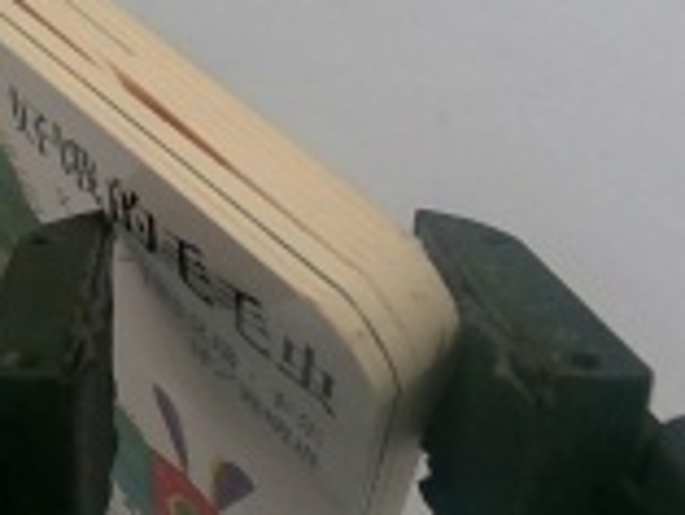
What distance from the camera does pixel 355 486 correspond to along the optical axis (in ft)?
0.310

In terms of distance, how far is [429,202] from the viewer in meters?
0.263

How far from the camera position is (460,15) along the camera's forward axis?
31.9 centimetres

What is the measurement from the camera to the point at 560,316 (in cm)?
8.5

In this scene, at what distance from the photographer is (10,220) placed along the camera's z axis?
0.150 m

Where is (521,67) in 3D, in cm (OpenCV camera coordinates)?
(5.3, -5.9, 30.4)

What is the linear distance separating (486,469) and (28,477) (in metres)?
0.038

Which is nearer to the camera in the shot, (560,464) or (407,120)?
(560,464)

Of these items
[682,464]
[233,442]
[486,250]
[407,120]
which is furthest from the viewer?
[407,120]

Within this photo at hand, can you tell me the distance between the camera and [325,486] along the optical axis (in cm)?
9.9

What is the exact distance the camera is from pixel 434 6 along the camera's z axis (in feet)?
1.051

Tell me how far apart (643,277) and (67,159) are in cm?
18.3

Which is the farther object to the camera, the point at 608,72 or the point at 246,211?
the point at 608,72

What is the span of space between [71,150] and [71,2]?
1.9 centimetres

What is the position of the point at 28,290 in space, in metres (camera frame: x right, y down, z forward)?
(-0.028, 0.003, 0.083)

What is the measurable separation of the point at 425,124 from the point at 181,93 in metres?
0.192

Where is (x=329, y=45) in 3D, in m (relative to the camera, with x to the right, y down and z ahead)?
(-0.005, -0.067, 0.303)

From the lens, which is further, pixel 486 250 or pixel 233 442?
pixel 233 442

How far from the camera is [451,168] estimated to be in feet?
0.893

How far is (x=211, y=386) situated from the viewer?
11.0cm

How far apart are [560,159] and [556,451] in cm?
21.1

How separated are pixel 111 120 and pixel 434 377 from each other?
0.040 metres

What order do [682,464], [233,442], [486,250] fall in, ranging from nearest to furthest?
[682,464] → [486,250] → [233,442]
